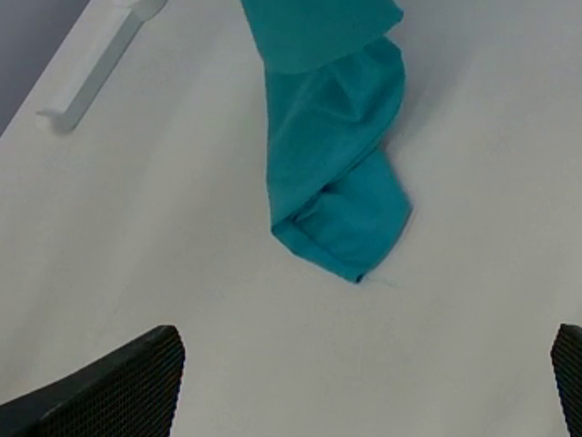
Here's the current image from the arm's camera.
**Question:** Q: lateral offset of the cloth at pixel <327, 202> from the end effector's fingertips. In inches, please.
**Answer:** 1.2 in to the left, roughly.

**Question:** how far ahead along the gripper direction is the cloth at pixel <327, 202>
In inches, please.
**Answer:** Around 10.8 in to go.

